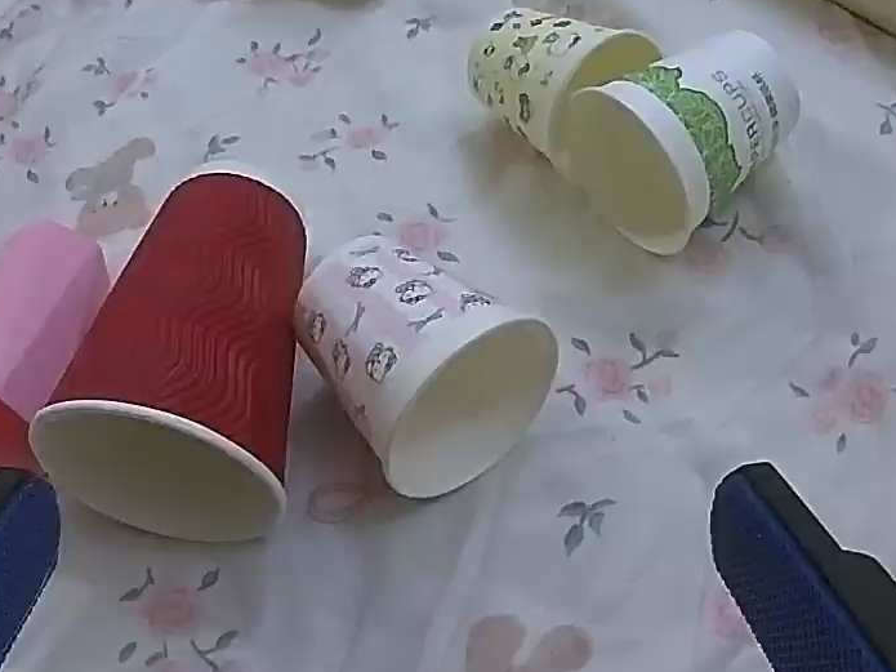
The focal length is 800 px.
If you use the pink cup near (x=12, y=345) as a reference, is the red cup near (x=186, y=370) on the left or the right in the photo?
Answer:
Right
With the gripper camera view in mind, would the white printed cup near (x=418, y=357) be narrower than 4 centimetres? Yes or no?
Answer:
No
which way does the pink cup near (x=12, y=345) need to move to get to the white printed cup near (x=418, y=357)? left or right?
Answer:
Right
